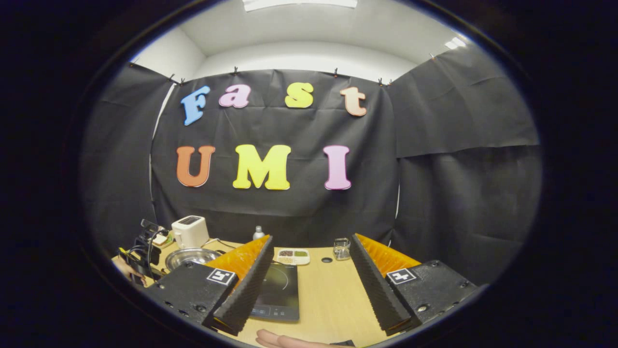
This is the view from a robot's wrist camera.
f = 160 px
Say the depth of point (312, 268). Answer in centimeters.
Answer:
57.6
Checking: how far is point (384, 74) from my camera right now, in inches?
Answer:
41.5
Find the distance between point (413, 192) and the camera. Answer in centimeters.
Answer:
77.4
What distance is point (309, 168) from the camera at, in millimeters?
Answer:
934
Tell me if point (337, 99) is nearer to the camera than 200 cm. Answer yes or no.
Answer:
yes
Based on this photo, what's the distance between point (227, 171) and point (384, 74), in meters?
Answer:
1.696
